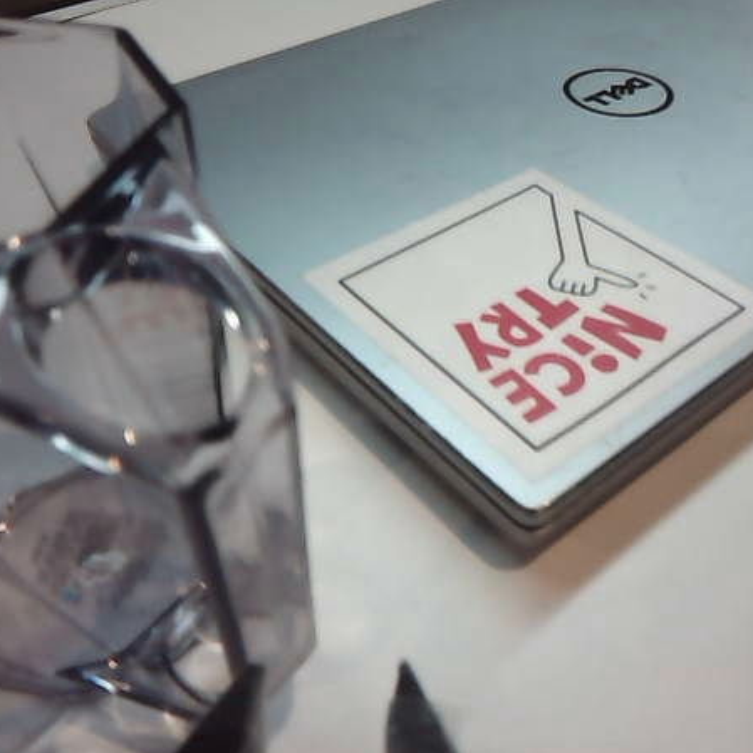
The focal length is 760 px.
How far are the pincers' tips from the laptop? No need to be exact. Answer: 17 cm
